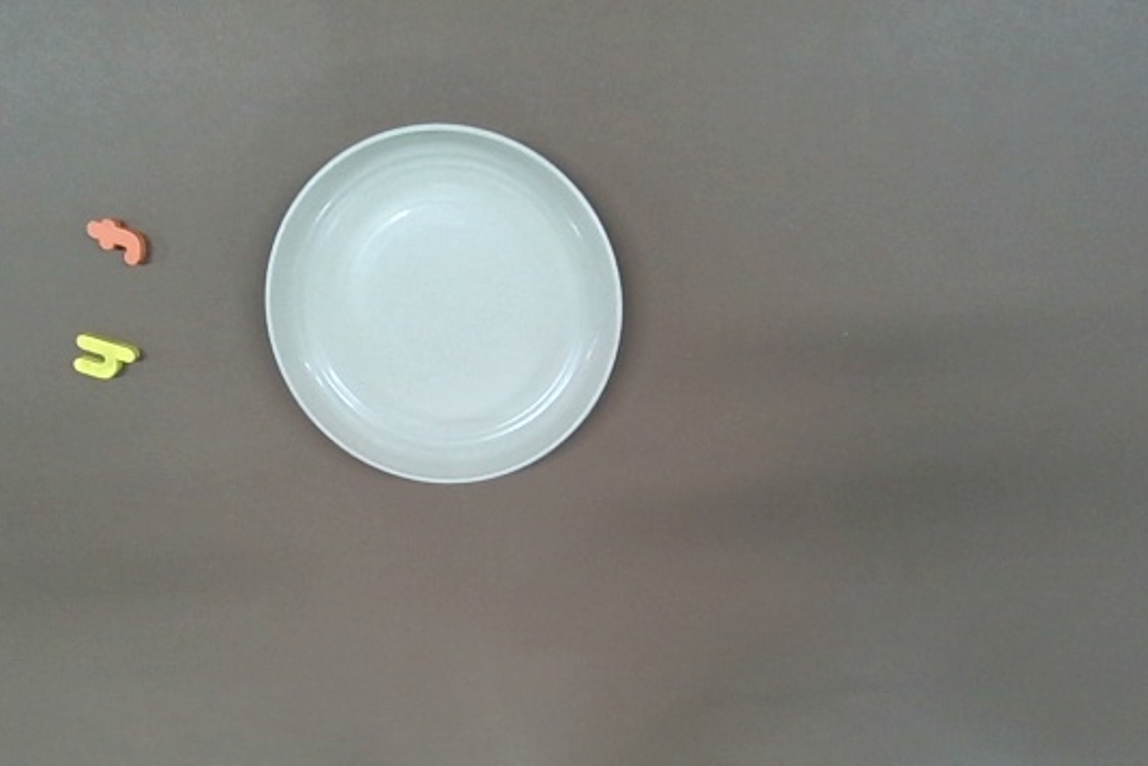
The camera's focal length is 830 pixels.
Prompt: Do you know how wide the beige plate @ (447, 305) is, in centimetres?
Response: 19.9 centimetres

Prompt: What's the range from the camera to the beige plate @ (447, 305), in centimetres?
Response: 48.3 centimetres

